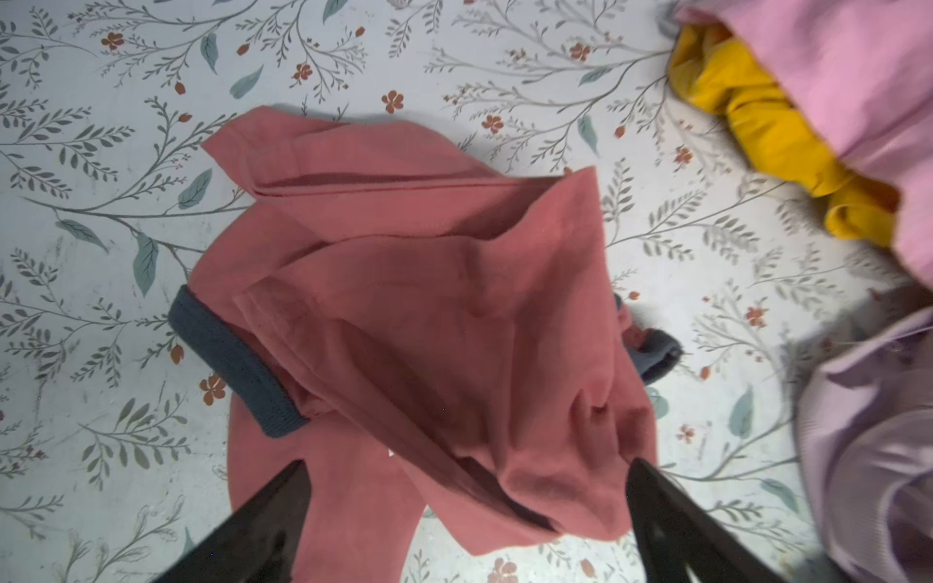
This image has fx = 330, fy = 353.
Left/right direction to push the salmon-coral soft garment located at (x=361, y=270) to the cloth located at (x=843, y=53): right.
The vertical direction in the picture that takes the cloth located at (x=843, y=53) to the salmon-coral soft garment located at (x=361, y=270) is down.
